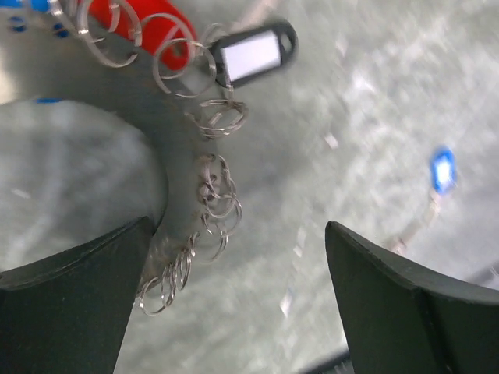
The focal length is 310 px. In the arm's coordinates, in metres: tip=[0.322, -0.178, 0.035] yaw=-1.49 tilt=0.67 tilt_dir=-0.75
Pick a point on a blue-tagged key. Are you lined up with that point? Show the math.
Blue-tagged key: pixel (444, 173)
Going straight down, the gripper lands at: (214, 202)
Gap right in the picture ≈ 0.227 m
Gap up in the picture ≈ -0.026 m (measured in the arm's xy plane; from this camera angle, the point appears above the landing spot)
Picture right, in the arm's axes = (cos(yaw), sin(yaw)) = (cos(-1.49), sin(-1.49)) = (0.081, -0.997)
Picture up, in the arm's axes = (-sin(yaw), cos(yaw)) = (0.997, 0.081)
Move = gap right × picture right + gap up × picture up = 0.227 × (0.081, -0.997) + (-0.026) × (0.997, 0.081) = (-0.008, -0.228) m
New position = tip + move = (0.322, -0.178) + (-0.008, -0.228) = (0.314, -0.406) m
Length of the move = √((-0.008)² + (-0.228)²) = 0.228 m
Lined up (within 0.02 m)? 0.228 ≥ 0.02, so no
